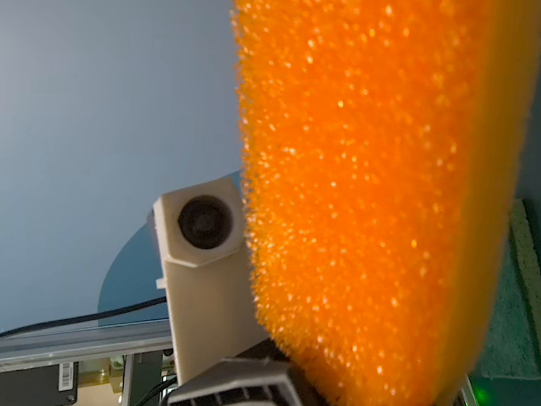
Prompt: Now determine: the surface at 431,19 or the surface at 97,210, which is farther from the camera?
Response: surface at 97,210

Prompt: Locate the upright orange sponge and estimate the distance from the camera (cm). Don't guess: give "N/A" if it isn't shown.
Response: 366,127, 7.2cm

